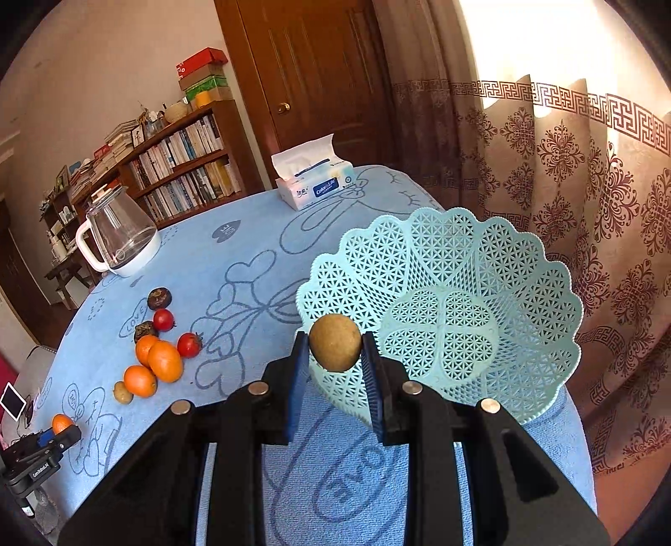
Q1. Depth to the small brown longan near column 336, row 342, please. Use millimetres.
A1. roughly 109 mm

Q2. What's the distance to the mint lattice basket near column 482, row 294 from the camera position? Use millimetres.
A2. roughly 213 mm

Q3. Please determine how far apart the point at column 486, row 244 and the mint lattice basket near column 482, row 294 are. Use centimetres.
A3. roughly 5.0 cm

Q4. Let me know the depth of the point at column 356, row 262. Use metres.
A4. roughly 0.238 m

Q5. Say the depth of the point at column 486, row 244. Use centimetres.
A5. roughly 21.9 cm

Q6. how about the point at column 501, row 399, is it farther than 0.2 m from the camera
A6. nope

